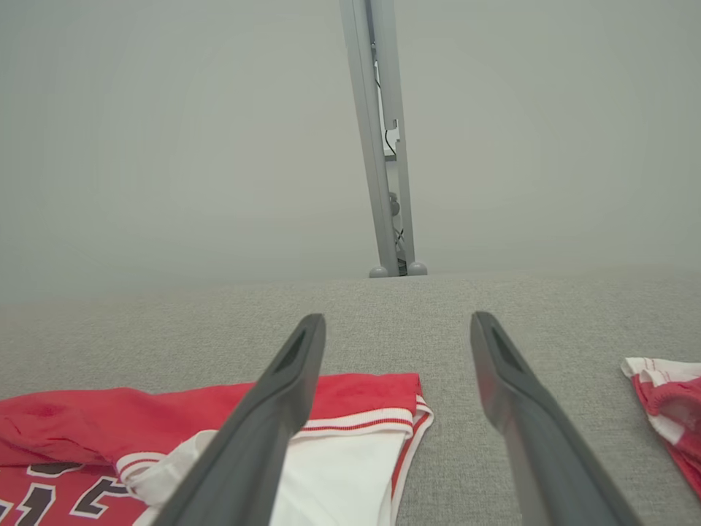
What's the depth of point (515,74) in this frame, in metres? Point (515,74) is at a depth of 0.55 m.
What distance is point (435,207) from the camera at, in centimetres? The estimated depth of point (435,207) from the camera is 66 cm.
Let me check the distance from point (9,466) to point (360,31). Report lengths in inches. Taking depth into account, point (9,466) and point (360,31) are 25 in apart.
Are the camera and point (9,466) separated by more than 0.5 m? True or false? False
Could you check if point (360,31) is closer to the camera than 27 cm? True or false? False
